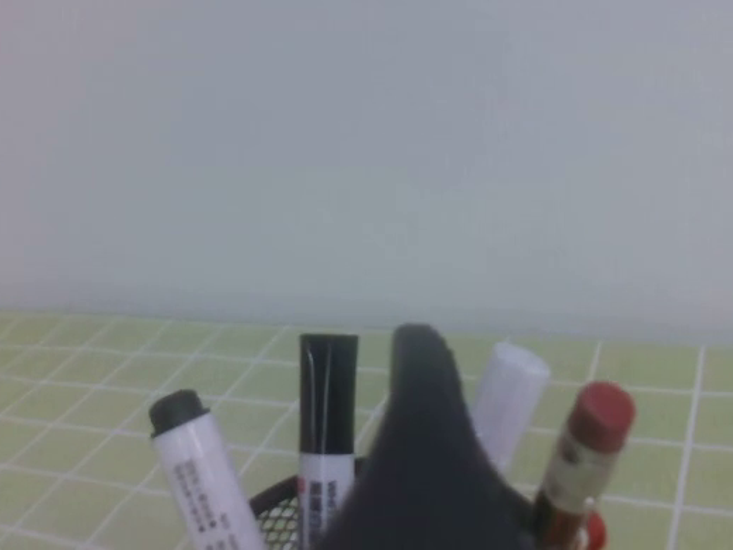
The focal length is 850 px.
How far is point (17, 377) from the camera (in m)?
0.55
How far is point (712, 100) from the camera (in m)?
0.40
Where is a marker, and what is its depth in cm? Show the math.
Pixel: (186, 437)
Endpoints: (171, 490), (231, 466)
Apparent size = √((231 - 171)² + (490 - 466)²) = 65 px
Actual size ≈ 1.6 cm
Distance = focal length · actual size / apparent size = 850 · 1.6 / 65 = 20.9 cm
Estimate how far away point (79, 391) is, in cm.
51.2
